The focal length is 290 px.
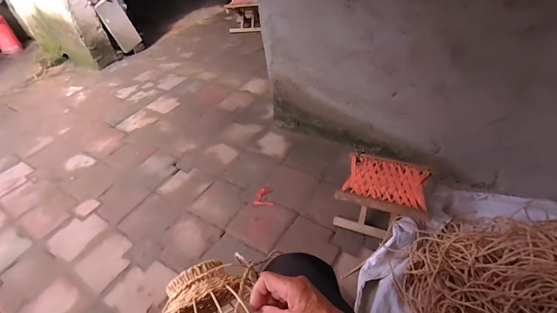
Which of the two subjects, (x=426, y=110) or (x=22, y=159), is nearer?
(x=426, y=110)

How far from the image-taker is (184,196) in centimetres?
125.4

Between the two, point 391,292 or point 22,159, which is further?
point 22,159

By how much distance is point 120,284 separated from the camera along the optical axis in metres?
0.994

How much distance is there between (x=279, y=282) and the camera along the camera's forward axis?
35.7 centimetres

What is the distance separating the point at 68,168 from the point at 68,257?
0.547m

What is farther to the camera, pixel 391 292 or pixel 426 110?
pixel 426 110

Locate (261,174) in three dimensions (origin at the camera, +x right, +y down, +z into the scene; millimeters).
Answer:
(-77, 82, 1308)

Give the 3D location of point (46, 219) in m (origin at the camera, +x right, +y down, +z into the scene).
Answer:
(-0.982, 0.266, 1.243)

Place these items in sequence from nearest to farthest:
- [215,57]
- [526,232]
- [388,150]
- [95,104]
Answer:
[526,232], [388,150], [95,104], [215,57]

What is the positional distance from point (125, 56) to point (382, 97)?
7.380ft

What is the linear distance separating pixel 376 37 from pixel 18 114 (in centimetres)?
221.6

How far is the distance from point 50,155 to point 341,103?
1525 mm

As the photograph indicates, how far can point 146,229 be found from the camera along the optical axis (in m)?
1.138

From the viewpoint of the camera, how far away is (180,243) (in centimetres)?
107.9

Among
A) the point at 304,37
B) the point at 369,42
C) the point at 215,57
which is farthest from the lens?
the point at 215,57

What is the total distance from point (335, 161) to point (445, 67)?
548mm

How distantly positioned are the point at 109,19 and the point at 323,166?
2.070 metres

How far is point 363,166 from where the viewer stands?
1038 mm

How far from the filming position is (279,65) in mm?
1286

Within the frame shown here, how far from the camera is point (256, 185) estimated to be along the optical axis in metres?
1.267

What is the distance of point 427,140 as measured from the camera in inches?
45.09

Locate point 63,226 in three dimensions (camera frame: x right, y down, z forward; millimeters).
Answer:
(-886, 289, 1211)
